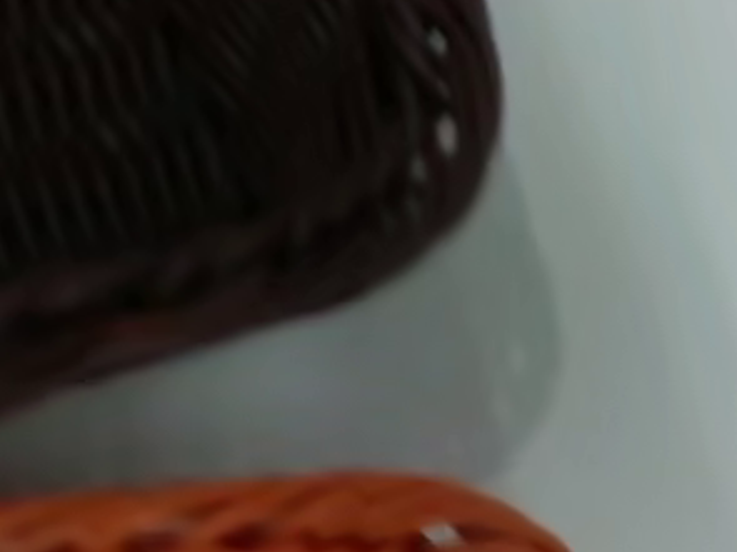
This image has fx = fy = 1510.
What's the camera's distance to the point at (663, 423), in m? 0.325
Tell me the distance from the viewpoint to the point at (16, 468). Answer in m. 0.296
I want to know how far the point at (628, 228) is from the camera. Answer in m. 0.339
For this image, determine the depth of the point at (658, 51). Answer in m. 0.356
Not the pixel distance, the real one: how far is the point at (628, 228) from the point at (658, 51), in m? 0.047
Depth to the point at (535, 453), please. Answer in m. 0.317
